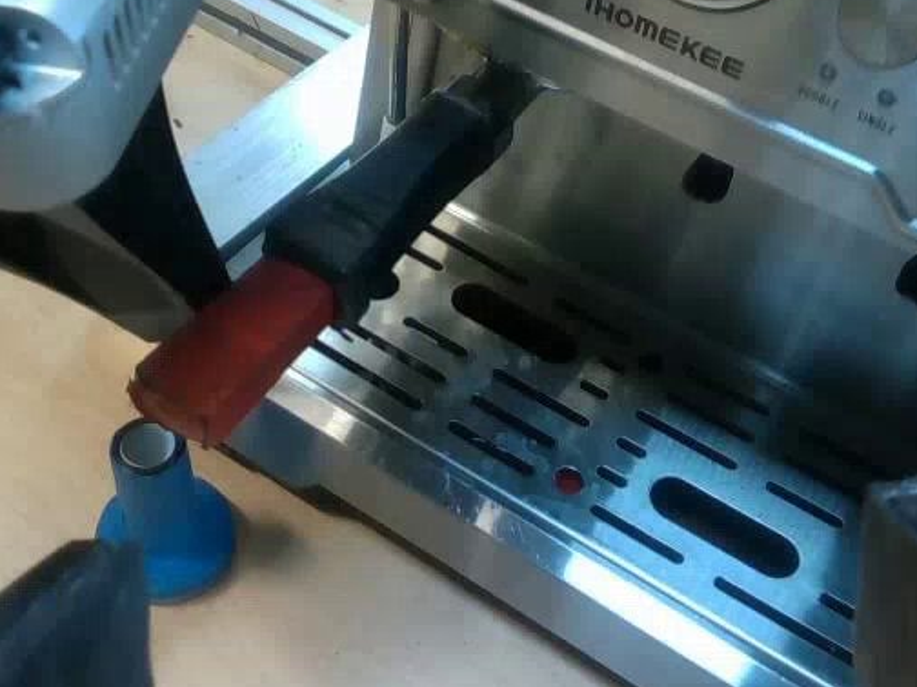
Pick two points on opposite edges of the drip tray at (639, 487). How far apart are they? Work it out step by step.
True size ≈ 13.0 cm
Edges: (538, 620), (712, 347)
Size in the image = sqrt((712 - 538)^2 + (620 - 347)^2) = 324 px
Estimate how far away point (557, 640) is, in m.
0.420
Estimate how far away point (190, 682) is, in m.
0.394
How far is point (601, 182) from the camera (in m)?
0.432
